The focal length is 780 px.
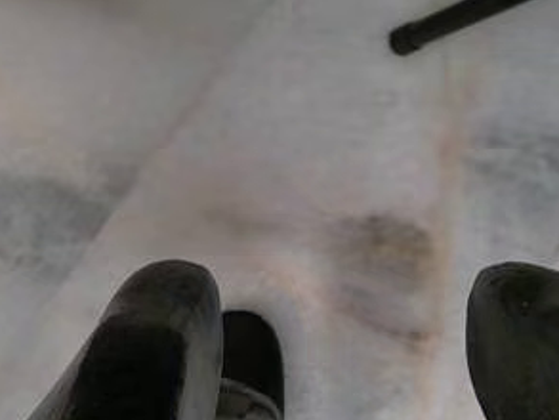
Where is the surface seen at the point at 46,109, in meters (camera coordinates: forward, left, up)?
(0.650, 0.201, 0.086)

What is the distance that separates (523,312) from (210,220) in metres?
0.57

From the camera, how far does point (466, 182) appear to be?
2.141 feet

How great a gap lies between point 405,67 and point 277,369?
0.27 meters

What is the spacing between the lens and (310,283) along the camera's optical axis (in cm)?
64.4

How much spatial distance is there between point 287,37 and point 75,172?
0.703ft

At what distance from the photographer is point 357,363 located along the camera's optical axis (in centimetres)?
63.9

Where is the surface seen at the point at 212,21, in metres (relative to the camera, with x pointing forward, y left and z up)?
(0.656, 0.058, 0.161)

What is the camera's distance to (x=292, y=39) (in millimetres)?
656

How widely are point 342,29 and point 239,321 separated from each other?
0.26m

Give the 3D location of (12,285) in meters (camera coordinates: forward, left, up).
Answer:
(0.639, 0.228, -0.064)

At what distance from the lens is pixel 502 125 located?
2.154 ft

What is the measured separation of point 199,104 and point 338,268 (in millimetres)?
182

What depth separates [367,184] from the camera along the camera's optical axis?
651 mm

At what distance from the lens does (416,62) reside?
2.158 feet

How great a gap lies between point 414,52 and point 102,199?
0.29m

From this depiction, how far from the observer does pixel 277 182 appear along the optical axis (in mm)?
650

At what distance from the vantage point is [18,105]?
2.134ft
